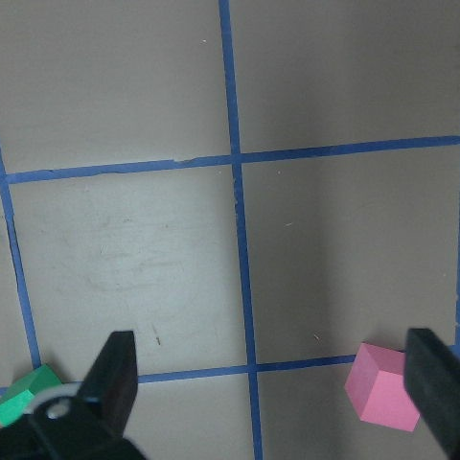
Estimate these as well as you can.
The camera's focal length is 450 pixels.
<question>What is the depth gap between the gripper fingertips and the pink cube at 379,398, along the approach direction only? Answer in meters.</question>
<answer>About 0.269 meters</answer>
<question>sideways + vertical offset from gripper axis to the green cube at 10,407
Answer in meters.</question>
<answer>Left 0.250 meters; down 0.203 meters</answer>
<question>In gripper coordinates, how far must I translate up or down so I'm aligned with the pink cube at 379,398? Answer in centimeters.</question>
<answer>Down 19.4 centimeters</answer>
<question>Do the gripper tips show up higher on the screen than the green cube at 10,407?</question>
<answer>Yes</answer>
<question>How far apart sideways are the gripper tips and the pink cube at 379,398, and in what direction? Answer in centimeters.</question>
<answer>Right 12.8 centimeters</answer>
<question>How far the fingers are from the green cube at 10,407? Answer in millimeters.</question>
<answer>About 412 millimeters</answer>
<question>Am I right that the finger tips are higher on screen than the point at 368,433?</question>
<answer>Yes</answer>
